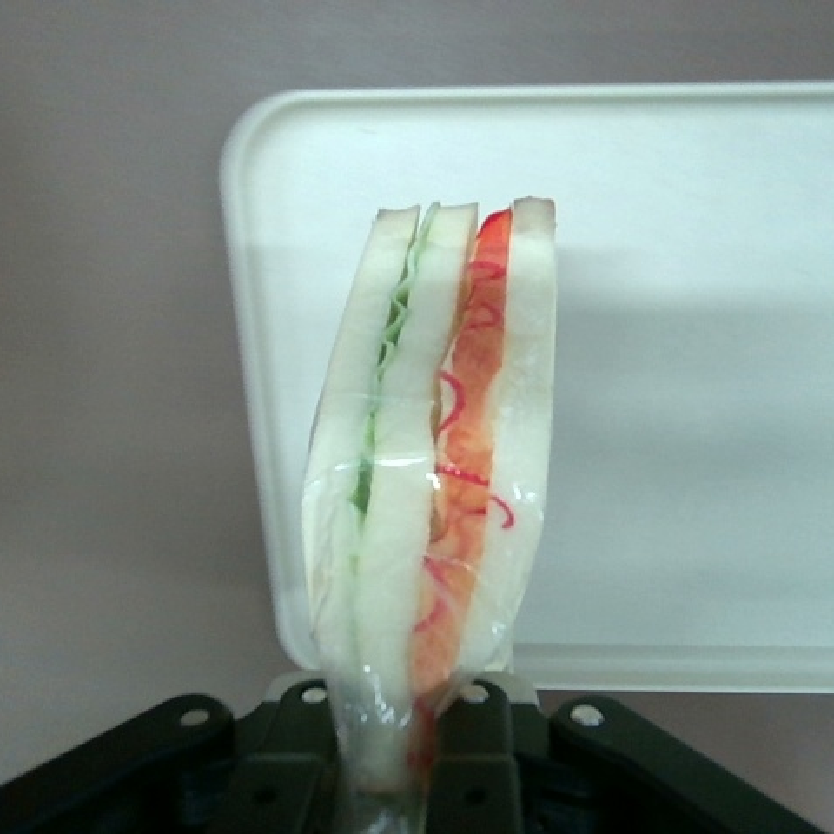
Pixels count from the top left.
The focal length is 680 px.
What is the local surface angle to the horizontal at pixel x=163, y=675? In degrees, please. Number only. 0
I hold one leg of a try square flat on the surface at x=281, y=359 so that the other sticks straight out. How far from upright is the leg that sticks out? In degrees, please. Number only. 2
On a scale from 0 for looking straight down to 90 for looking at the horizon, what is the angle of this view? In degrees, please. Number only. 20
